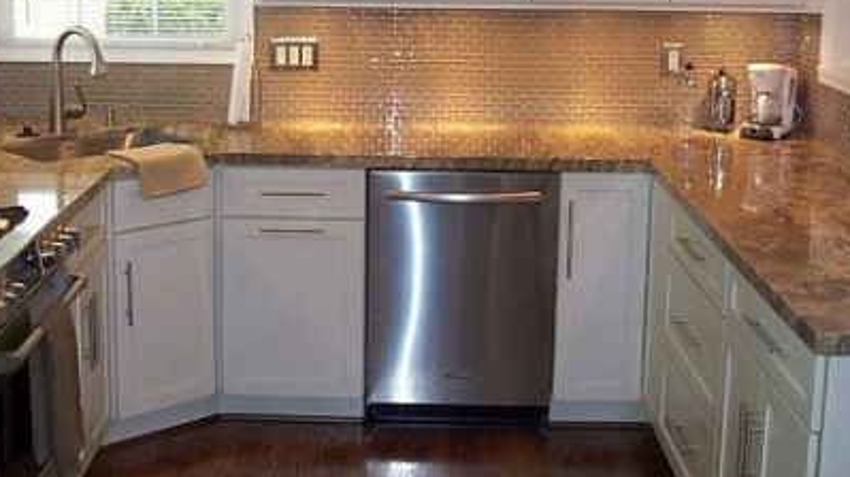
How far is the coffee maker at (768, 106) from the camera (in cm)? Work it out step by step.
Opposite edges: (768, 62), (768, 140)
Actual size ≈ 25.2 cm
Apparent size = 140 - 62 = 78 px
Focal length ≈ 1390 px
Depth = focal length * actual size / apparent size = 1390 * 25.2 / 78 = 449.1 cm
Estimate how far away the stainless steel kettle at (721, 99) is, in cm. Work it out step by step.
Opposite edges: (723, 67), (720, 131)
Actual size ≈ 21.1 cm
Apparent size = sqrt((723 - 720)^2 + (131 - 67)^2) = 64 px
Depth = focal length * actual size / apparent size = 1390 * 21.1 / 64 = 458.3 cm
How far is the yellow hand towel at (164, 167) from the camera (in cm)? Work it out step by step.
Opposite edges: (108, 152), (208, 178)
Actual size ≈ 30.1 cm
Apparent size = sqrt((208 - 108)^2 + (178 - 152)^2) = 103 px
Depth = focal length * actual size / apparent size = 1390 * 30.1 / 103 = 406.2 cm
